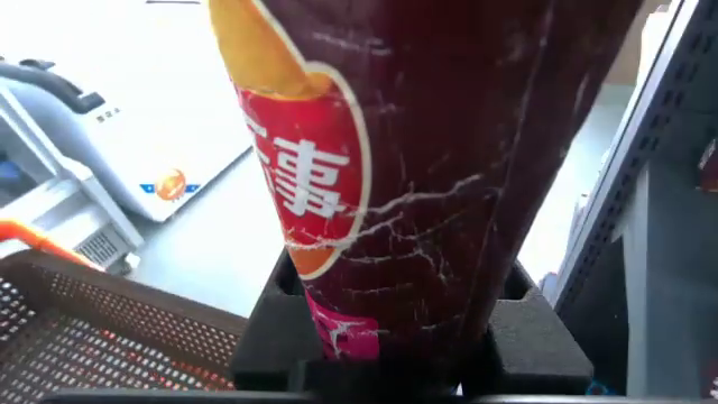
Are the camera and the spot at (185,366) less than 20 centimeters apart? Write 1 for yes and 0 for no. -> 0
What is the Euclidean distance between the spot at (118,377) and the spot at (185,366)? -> 7.3 centimeters.
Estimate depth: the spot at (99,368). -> 39.9 centimeters.
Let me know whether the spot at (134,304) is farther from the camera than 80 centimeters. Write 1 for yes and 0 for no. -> 0
